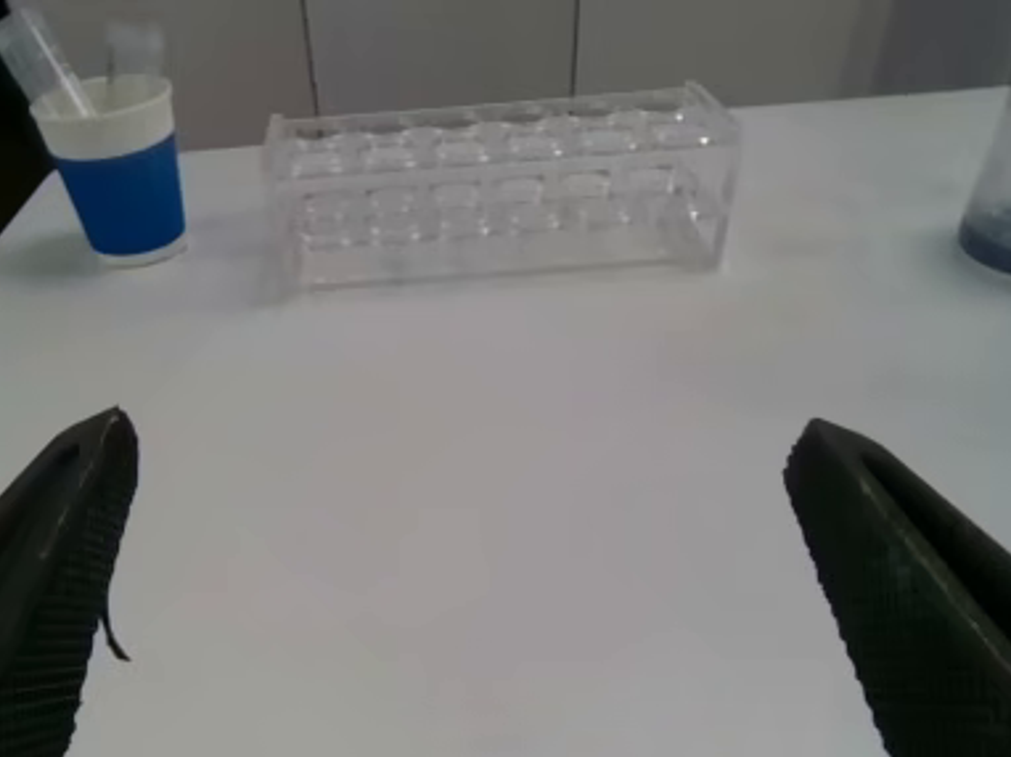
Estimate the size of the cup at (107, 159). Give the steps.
Actual size ≈ 10.8 cm
Opposite edges: (99, 80), (118, 267)
Apparent size = √((118 − 99)² + (267 − 80)²) = 188 px
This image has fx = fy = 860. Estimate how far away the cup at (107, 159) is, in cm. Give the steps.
Distance from the camera = focal length × actual size / apparent size = 860 × 10.8 / 188 = 49.4 cm
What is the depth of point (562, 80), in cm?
130.7
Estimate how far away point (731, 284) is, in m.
0.443
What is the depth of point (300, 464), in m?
0.358
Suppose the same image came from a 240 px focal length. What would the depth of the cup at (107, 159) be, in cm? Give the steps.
Distance from the camera = focal length × actual size / apparent size = 240 × 10.8 / 188 = 13.8 cm
